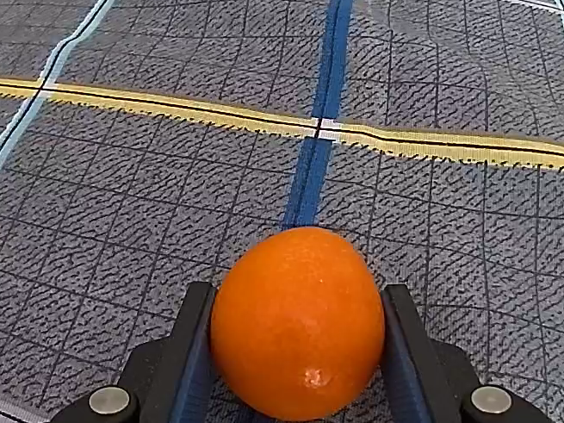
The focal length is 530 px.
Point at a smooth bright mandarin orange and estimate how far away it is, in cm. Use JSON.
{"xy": [295, 309], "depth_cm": 9.5}
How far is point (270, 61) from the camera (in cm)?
18.5
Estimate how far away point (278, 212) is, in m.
0.146
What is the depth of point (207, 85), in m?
0.178
